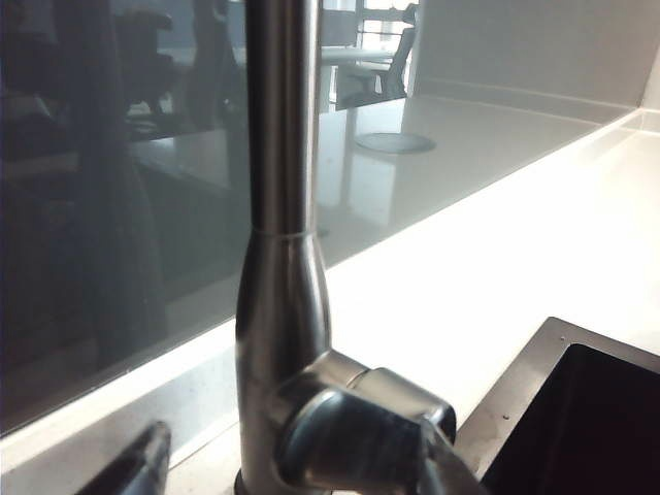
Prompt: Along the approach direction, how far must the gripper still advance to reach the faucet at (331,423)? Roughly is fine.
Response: ~4 centimeters

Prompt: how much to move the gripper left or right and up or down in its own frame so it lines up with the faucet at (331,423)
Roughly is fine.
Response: right: 1 centimeter and down: 4 centimeters

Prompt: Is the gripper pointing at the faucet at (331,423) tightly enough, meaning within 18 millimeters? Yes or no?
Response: no

